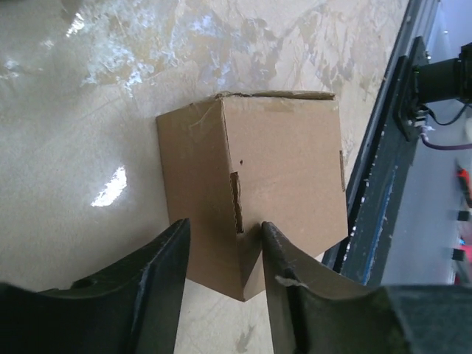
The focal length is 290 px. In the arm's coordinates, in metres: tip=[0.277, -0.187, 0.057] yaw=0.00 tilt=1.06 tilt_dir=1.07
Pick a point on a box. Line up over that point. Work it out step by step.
Box: pixel (249, 160)
Where the gripper would land: (224, 226)
Offset right in the picture ≈ 0.005 m
Offset up in the picture ≈ 0.034 m
Picture right, in the arm's axes = (cos(yaw), sin(yaw)) = (cos(0.00), sin(0.00)) = (1.000, 0.000)
Picture up, in the arm's axes = (-sin(yaw), cos(yaw)) = (0.000, 1.000)
Move = offset right * picture right + offset up * picture up = 0.005 * (1.000, 0.000) + 0.034 * (0.000, 1.000) = (0.005, 0.034) m
New position = tip + move = (0.277, -0.187) + (0.005, 0.034) = (0.282, -0.153) m
Length of the move = sqrt(0.005^2 + 0.034^2) = 0.034 m
Lined up to begin with (within 0.02 m)? 0.034 >= 0.02, so no
